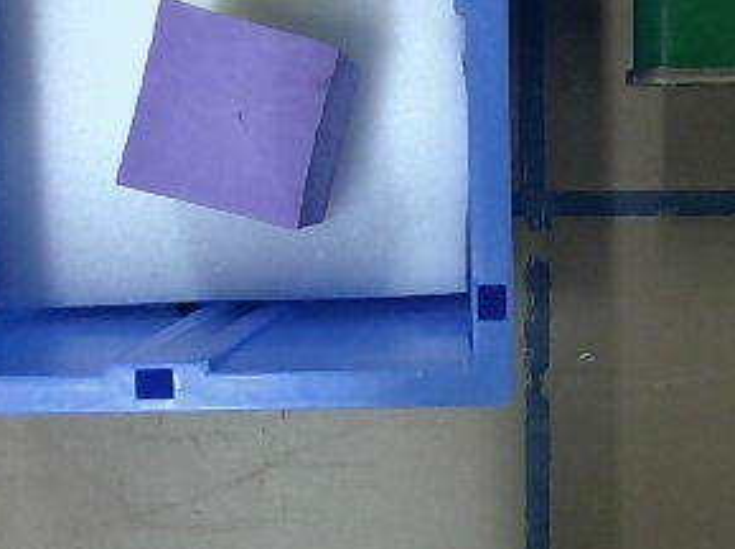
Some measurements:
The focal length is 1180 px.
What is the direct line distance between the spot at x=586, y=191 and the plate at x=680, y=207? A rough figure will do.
no plate in this image
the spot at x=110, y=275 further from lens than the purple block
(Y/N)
Y
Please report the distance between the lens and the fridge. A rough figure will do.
no fridge visible
